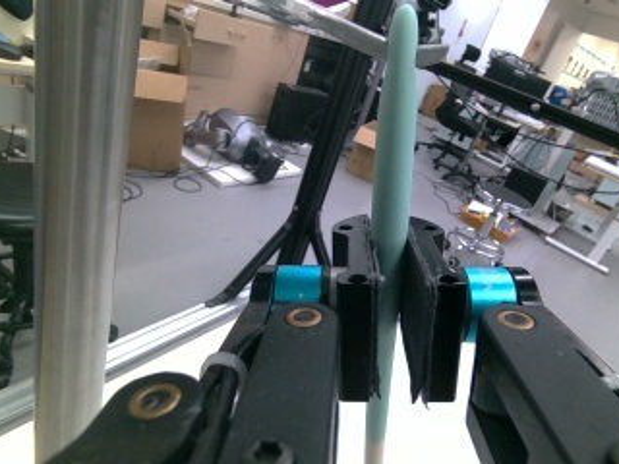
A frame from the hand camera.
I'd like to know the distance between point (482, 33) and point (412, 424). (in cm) Around 468.2 cm, point to point.
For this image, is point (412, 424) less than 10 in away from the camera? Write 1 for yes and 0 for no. 0
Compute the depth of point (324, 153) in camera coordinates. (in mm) Close to 1452 mm.
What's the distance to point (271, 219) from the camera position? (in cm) I'd say 216.5 cm.
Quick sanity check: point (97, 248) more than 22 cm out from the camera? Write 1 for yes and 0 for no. 0
